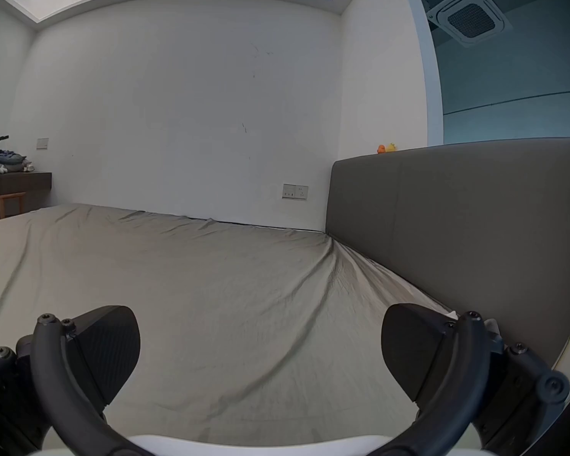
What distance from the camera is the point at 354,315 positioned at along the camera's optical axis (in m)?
0.52

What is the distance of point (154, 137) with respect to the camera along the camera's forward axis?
118.3cm

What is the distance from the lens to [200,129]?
1244 millimetres

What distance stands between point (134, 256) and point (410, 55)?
1.43 m

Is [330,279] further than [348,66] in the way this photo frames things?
No

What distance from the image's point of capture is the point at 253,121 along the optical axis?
1.30 meters

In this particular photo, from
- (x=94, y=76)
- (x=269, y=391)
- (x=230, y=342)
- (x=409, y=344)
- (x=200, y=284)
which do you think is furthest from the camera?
(x=94, y=76)

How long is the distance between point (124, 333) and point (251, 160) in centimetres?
139.6

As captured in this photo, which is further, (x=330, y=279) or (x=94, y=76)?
(x=94, y=76)

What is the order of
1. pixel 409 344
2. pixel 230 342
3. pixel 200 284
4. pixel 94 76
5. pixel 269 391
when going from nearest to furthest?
1. pixel 409 344
2. pixel 269 391
3. pixel 230 342
4. pixel 200 284
5. pixel 94 76

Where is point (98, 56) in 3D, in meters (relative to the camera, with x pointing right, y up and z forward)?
(-1.442, 1.319, 0.879)

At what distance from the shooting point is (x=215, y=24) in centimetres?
105.6

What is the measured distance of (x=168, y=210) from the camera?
51.96 inches

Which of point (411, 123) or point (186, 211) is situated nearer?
point (411, 123)

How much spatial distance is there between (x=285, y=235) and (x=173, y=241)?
2.104 ft

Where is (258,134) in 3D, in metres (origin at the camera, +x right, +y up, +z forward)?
(-0.171, 0.618, 1.332)

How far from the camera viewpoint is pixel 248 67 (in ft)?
3.95

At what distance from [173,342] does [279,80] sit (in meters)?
1.56

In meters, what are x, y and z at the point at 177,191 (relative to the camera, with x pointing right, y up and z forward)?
(-0.711, 0.231, 1.306)

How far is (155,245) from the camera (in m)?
0.78

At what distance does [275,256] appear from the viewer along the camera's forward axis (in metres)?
0.91

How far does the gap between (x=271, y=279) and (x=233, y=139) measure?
1006 millimetres

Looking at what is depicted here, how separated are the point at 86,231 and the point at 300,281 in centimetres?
96.3
